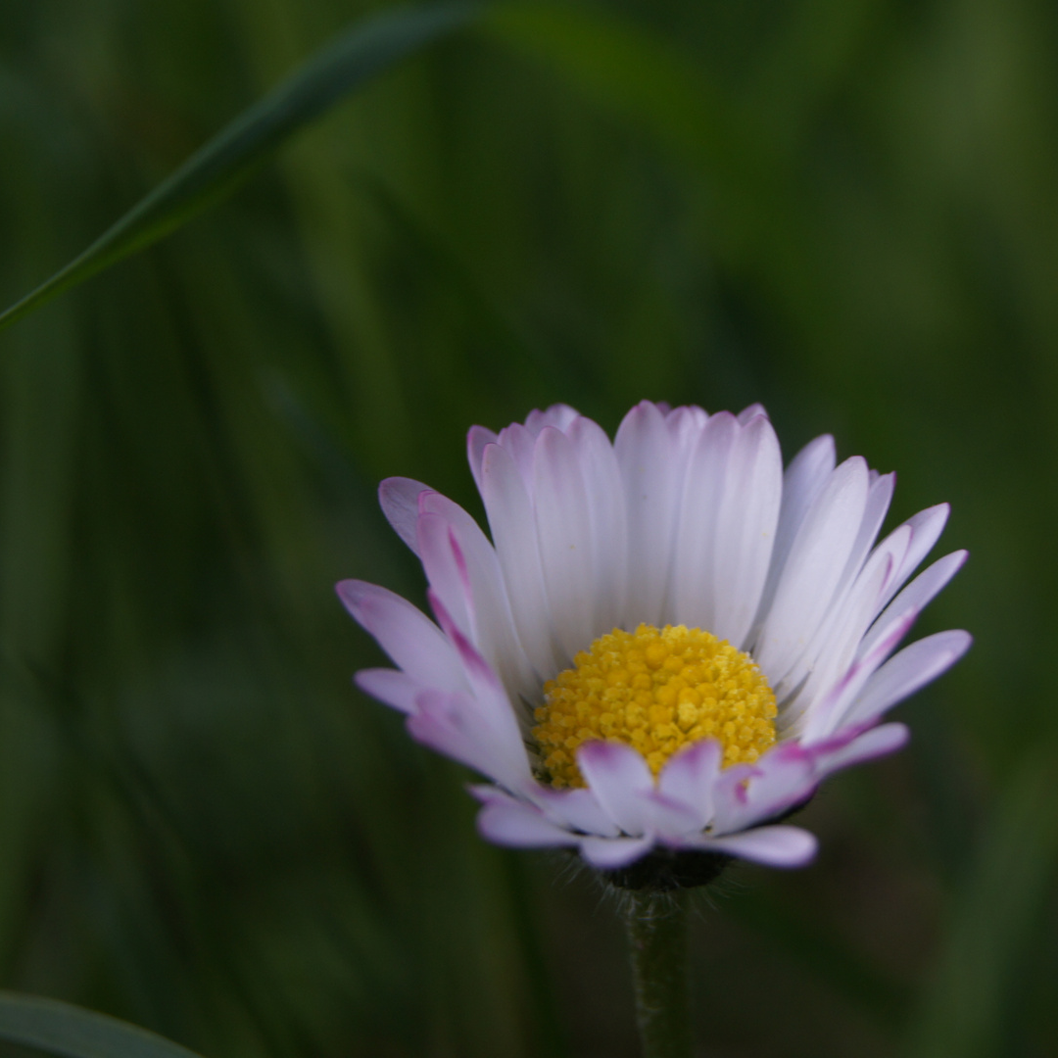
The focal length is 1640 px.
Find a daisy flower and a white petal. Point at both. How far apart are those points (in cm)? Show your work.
Daisy flower: at (655, 633), depth ≈ 5.8 cm
White petal: at (519, 555), depth ≈ 5.6 cm
Difference in the image plane ≈ 0.5 cm
Depth difference = 5.8 - 5.6 = 0.2 cm
Distance = √(difference in the image plane² + depth difference²) = √(0.5² + 0.2²) = 0.5 cm
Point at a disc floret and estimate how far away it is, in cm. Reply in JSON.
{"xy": [655, 700], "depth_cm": 5.4}
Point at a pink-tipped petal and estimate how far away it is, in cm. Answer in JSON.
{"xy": [564, 543], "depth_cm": 5.7}
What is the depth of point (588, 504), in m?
0.057
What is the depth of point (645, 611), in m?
0.061
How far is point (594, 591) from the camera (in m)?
0.059
